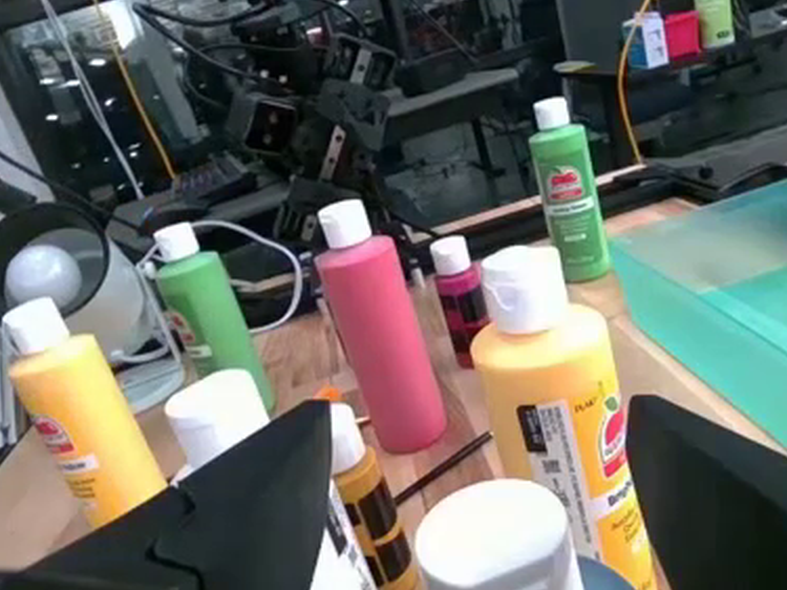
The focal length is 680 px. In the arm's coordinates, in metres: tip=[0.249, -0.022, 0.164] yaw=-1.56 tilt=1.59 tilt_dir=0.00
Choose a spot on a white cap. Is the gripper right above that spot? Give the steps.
White cap: at (494, 553)
Where the gripper would land: (541, 583)
Gap right in the image ≈ -0.008 m
Gap up in the image ≈ 0.006 m
Image right, in the arm's axes = (cos(yaw), sin(yaw)) = (cos(-1.56), sin(-1.56)) = (0.011, -1.000)
Image up, in the arm's axes = (-sin(yaw), cos(yaw)) = (1.000, 0.011)
Move = gap right × image right + gap up × image up = -0.008 × (0.011, -1.000) + 0.006 × (1.000, 0.011) = (0.006, 0.008) m
New position = tip + move = (0.249, -0.022) + (0.006, 0.008) = (0.255, -0.014) m
Distance to move = √(0.006² + 0.008²) = 0.010 m
Lined up (within 0.02 m)? 0.010 < 0.02, so yes
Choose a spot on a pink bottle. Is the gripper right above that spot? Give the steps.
Pink bottle: at (368, 301)
Where the gripper would land: (541, 583)
Gap right in the image ≈ -0.066 m
Gap up in the image ≈ 0.285 m
Image right, in the arm's axes = (cos(yaw), sin(yaw)) = (cos(-1.56), sin(-1.56)) = (0.011, -1.000)
Image up, in the arm's axes = (-sin(yaw), cos(yaw)) = (1.000, 0.011)
Move = gap right × image right + gap up × image up = -0.066 × (0.011, -1.000) + 0.285 × (1.000, 0.011) = (0.284, 0.069) m
New position = tip + move = (0.249, -0.022) + (0.284, 0.069) = (0.533, 0.047) m
Distance to move = √(0.284² + 0.069²) = 0.292 m
Lined up (within 0.02 m)? 0.292 ≥ 0.02, so no
